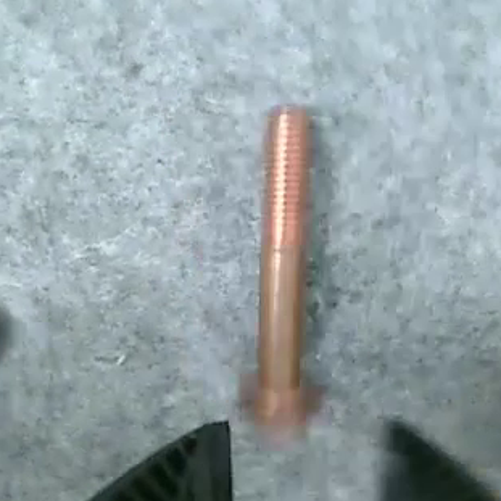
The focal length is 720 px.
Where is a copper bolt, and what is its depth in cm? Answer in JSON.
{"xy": [277, 395], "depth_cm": 17.9}
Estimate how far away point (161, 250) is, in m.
0.172
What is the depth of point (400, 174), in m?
0.164
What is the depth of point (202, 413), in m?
0.192
